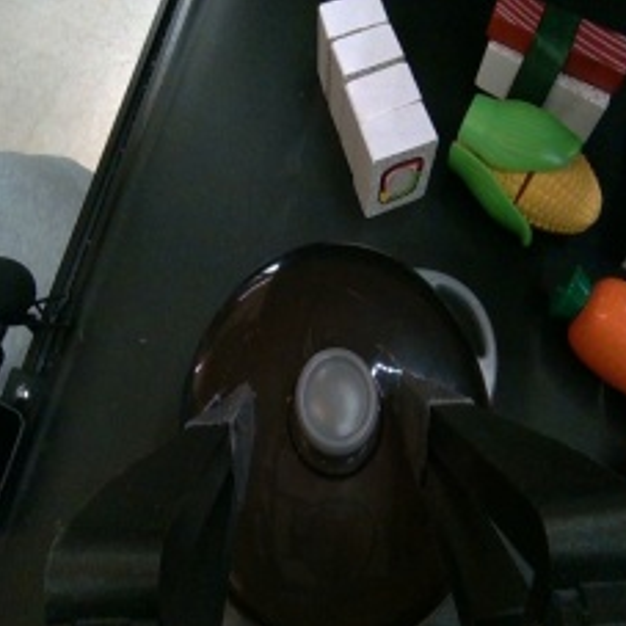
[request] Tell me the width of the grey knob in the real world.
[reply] 3.2cm.
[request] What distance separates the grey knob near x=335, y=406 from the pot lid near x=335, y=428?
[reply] 0.6cm.
